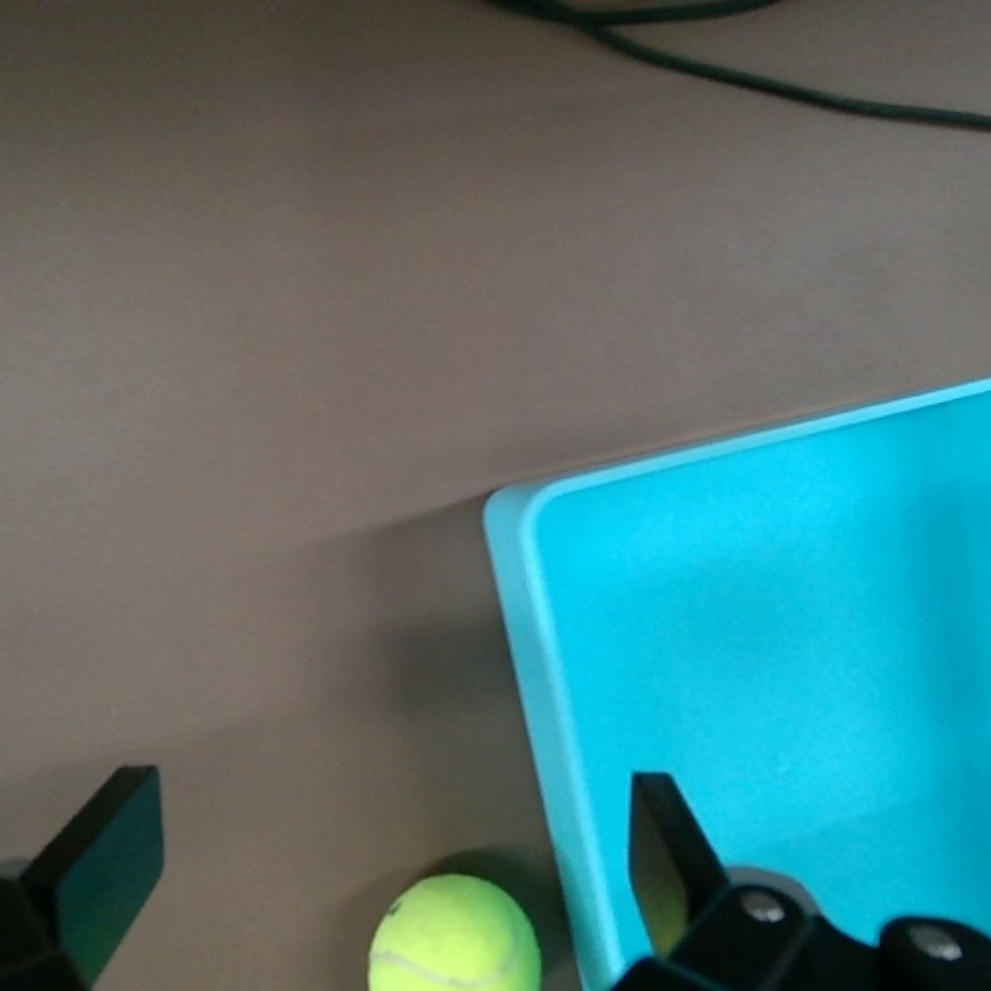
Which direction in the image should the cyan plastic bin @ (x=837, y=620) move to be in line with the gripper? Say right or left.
left
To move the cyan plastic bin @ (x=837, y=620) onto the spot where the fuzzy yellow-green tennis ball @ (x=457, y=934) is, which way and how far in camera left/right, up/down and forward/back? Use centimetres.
left by 17.4, down by 10.9 and back by 6.5
